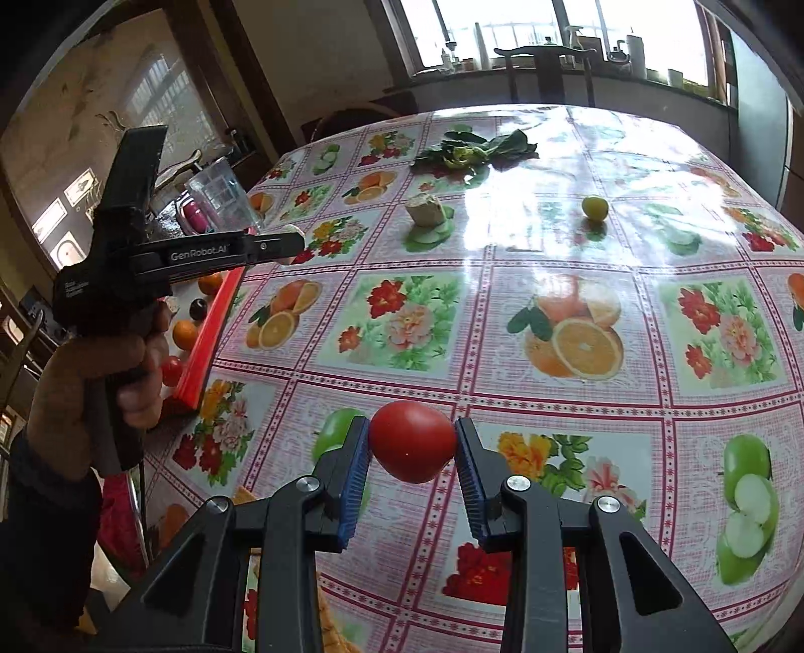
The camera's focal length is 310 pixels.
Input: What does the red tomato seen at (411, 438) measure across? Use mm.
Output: 31 millimeters.
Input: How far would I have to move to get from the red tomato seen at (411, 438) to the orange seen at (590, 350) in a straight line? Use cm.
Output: 13.0 centimeters.
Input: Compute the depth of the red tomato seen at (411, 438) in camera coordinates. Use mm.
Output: 103 millimeters.
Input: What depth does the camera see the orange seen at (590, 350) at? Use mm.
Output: 167 millimeters.
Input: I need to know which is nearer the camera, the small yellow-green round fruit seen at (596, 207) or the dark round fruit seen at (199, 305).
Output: The small yellow-green round fruit.
